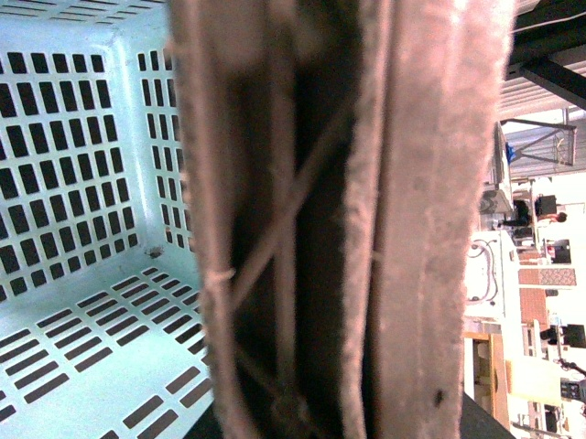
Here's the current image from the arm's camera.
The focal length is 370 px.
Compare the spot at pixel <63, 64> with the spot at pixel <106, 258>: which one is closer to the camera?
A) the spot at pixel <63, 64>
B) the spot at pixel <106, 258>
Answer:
A
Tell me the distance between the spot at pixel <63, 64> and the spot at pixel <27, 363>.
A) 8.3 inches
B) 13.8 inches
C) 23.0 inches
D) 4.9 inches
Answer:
A
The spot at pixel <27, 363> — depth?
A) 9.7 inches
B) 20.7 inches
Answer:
A
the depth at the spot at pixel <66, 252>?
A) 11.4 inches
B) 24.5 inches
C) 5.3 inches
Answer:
A
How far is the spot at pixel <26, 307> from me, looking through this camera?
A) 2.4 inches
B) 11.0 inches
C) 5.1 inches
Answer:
B
